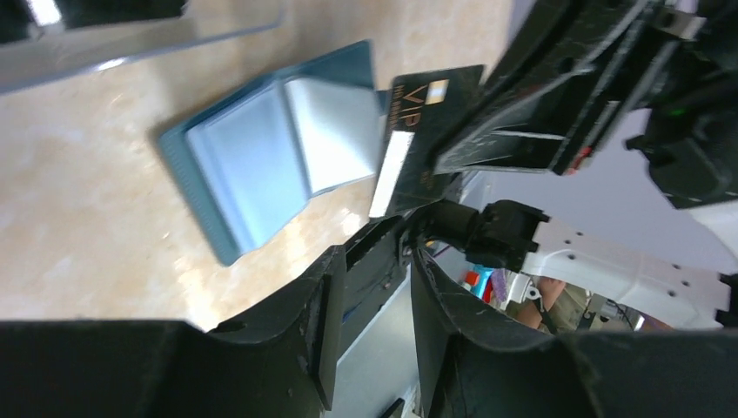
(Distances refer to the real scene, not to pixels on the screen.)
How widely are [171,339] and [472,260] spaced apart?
502 mm

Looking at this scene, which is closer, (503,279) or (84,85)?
(84,85)

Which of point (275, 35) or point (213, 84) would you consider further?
point (275, 35)

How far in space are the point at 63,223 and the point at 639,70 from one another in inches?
11.32

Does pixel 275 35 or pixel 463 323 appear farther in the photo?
pixel 275 35

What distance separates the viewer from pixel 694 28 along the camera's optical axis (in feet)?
0.556

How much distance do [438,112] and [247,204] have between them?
131 mm

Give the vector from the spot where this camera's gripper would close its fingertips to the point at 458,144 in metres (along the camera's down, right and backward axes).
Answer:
(-0.052, 0.043, -0.045)

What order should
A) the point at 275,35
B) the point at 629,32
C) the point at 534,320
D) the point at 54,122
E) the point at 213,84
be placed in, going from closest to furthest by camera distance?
the point at 54,122 → the point at 629,32 → the point at 213,84 → the point at 275,35 → the point at 534,320

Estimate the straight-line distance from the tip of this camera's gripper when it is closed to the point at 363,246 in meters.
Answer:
0.277

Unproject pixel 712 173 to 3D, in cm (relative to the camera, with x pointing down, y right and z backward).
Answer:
(-2.3, 22.4, -24.7)

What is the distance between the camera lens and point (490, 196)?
2.776ft

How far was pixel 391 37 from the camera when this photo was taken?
1.103 ft

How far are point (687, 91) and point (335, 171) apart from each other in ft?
0.788

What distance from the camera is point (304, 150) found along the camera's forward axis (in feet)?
0.874

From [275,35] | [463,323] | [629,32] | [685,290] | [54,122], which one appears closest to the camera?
[463,323]

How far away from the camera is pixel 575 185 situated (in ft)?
2.378

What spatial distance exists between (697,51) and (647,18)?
0.223 ft

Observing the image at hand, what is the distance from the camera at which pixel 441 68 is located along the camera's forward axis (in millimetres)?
445

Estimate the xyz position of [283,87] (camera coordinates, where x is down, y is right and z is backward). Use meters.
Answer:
(-0.076, -0.058, -0.236)

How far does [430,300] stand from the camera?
91 millimetres

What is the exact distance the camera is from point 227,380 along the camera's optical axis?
44 millimetres

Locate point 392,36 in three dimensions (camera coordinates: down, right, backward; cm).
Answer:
(-15.6, 1.5, -33.7)

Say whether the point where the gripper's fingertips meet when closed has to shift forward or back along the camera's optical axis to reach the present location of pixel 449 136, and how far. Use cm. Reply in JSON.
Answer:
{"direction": "forward", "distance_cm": 4.9}

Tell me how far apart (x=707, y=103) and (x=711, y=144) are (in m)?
0.027

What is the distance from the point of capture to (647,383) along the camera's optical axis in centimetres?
3.0

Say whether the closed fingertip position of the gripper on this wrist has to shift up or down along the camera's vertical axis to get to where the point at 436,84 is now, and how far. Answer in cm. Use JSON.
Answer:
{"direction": "up", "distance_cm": 7.7}
